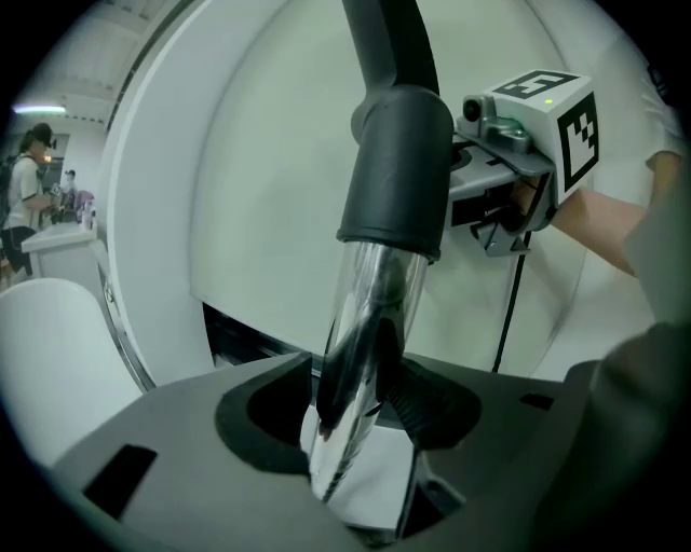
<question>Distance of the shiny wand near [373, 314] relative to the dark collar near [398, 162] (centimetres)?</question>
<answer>6.2 cm</answer>
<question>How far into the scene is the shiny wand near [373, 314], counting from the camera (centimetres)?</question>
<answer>6.3 cm</answer>
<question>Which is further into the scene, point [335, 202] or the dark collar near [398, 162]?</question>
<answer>Point [335, 202]</answer>
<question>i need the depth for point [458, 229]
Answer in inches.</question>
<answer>6.7 in</answer>
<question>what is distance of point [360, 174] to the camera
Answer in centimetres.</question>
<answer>6.4 cm</answer>
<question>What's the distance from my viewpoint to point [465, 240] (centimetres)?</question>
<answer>17.0 cm</answer>
